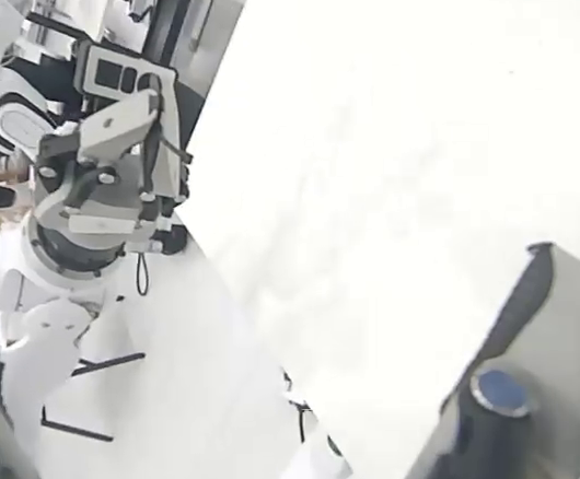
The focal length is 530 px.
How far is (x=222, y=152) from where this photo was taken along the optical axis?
575mm

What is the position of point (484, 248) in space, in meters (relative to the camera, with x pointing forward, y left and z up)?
(0.311, -0.114, -0.007)

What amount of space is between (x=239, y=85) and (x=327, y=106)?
0.167 metres

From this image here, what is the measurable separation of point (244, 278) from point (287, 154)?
128 millimetres

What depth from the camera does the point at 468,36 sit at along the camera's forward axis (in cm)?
34.8

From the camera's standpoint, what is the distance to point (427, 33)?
0.376m

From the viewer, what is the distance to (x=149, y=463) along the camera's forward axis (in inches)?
79.48

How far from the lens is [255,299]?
0.474m

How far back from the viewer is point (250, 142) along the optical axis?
0.533 meters

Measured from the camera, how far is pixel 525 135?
30.6 centimetres

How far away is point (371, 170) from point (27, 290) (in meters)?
0.284

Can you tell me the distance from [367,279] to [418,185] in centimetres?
7.6

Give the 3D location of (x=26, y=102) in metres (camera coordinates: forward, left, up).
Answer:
(1.588, 0.889, 0.463)

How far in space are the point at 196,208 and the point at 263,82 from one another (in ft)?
0.556

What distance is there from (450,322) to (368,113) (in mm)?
179

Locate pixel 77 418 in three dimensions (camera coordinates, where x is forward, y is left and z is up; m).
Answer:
(2.770, 1.267, -1.079)

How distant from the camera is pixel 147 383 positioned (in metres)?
2.111

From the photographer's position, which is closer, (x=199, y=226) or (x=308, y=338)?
(x=308, y=338)

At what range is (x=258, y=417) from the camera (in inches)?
59.18
